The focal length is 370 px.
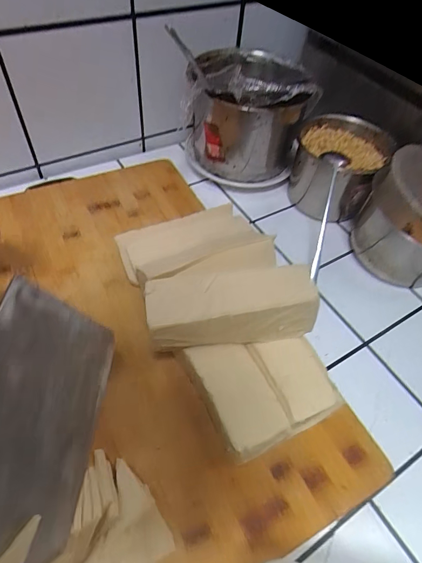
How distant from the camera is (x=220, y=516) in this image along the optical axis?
0.854 ft

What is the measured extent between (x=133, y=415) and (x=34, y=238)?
224 millimetres

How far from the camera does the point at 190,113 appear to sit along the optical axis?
46.6 cm

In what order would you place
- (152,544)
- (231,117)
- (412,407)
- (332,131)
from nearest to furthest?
(152,544) → (412,407) → (231,117) → (332,131)

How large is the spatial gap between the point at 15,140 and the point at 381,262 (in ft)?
1.520

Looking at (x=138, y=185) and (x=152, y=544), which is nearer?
(x=152, y=544)

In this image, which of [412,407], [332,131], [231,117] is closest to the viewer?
[412,407]

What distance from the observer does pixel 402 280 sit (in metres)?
0.427

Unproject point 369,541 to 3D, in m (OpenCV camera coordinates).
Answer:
(0.120, 0.196, 0.279)

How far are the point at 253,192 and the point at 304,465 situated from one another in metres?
0.343

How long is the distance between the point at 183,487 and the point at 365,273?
31.8 centimetres

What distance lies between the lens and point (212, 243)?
0.351m

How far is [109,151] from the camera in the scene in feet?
1.712

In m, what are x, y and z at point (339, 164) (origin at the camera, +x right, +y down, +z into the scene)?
(0.147, -0.134, 0.424)

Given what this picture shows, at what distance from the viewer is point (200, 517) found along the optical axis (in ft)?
0.850

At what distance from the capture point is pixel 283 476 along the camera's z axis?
11.01 inches

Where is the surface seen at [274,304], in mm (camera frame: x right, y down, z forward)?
(46, 17, 271)

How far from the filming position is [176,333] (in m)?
0.275

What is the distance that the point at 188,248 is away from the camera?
34.9cm

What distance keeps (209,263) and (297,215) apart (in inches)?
8.69

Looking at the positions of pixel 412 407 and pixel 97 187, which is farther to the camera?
pixel 97 187

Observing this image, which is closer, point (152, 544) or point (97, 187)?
point (152, 544)

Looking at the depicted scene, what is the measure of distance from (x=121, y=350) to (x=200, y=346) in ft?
0.263
